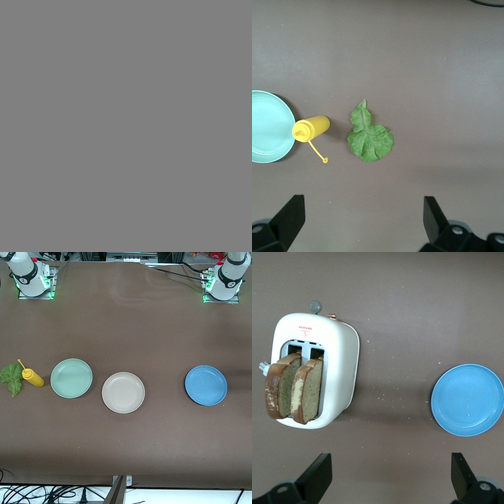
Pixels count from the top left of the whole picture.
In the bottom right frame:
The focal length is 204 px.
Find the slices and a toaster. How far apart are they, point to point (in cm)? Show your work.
Slices: at (293, 388), depth ≈ 31.3 cm
Toaster: at (343, 367), depth ≈ 40.2 cm
Difference across the image ≈ 6.3 cm
Depth difference = 40.2 − 31.3 = 8.9 cm
Total distance = √(difference across the image² + depth difference²) = √(6.3² + 8.9²) = 10.9 cm
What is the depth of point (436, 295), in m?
0.518
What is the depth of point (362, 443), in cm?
57.5
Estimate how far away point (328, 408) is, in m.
0.392
